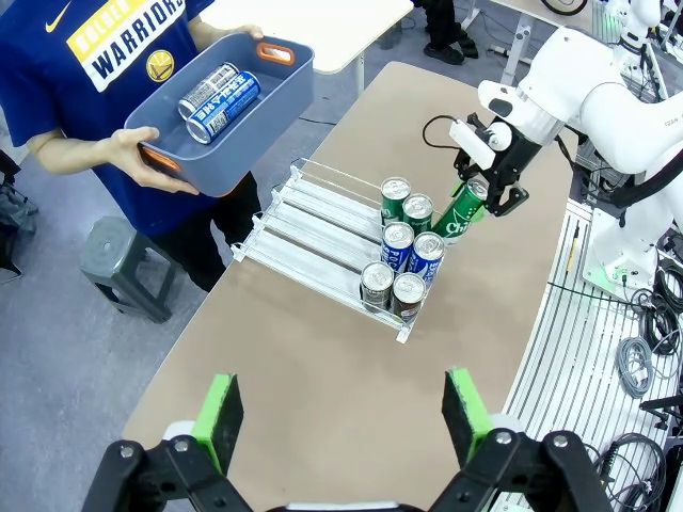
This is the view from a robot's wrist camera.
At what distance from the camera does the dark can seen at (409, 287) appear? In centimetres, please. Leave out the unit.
59.2
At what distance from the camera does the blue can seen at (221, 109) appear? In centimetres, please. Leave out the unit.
55.6
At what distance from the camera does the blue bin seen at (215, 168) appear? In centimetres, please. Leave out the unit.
50.9
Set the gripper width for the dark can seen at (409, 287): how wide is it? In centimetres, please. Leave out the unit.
4.8
